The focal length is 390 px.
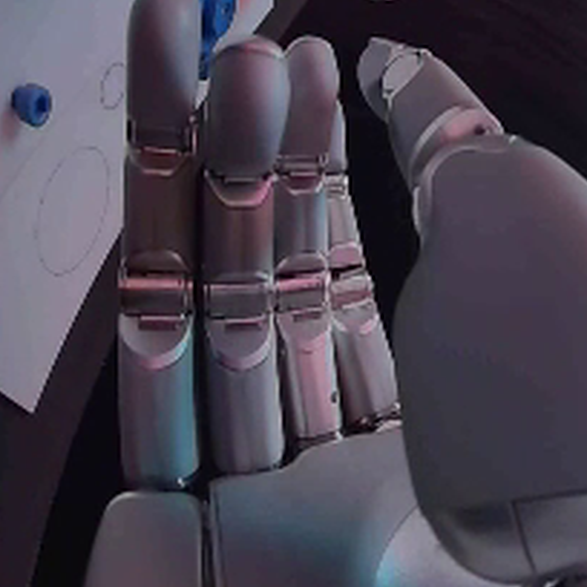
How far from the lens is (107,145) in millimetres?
232

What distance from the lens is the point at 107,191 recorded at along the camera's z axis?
252 millimetres

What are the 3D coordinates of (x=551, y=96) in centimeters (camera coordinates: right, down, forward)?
(105.0, -64.3, 126.4)

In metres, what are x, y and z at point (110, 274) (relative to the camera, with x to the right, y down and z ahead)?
(-0.145, -0.007, 0.300)

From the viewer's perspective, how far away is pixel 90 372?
0.32 meters

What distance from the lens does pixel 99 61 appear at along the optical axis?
192 mm

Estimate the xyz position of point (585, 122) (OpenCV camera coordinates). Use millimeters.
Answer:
(1200, -550, 1223)

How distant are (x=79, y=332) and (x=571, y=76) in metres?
1.96

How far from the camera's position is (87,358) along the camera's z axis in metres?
0.30

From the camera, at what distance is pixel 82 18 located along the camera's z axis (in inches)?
6.47

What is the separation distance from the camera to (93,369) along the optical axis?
32.0 centimetres

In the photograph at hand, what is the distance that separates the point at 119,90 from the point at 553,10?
7.879 feet

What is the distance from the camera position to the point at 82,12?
6.40 inches

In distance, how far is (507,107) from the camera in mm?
1196
